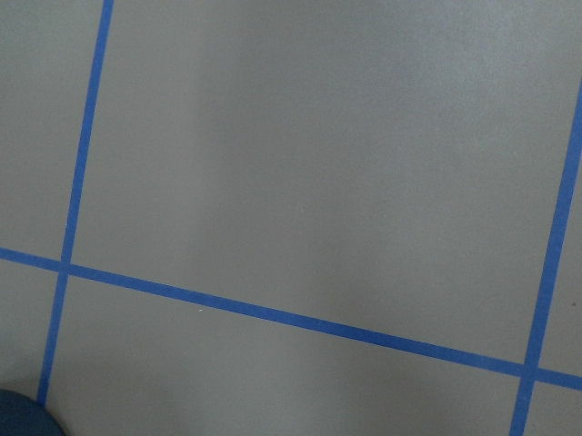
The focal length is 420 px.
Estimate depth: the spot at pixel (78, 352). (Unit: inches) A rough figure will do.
Depth: 15 inches.
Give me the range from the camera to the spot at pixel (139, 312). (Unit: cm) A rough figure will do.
Around 37 centimeters.
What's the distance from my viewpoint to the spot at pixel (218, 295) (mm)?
It's 355 millimeters away.
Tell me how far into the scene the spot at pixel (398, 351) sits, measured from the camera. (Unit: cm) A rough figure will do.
33 centimeters.
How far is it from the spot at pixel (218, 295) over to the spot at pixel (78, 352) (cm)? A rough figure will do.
Straight line: 14 centimeters.
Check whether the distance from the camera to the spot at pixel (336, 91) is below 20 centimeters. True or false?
False
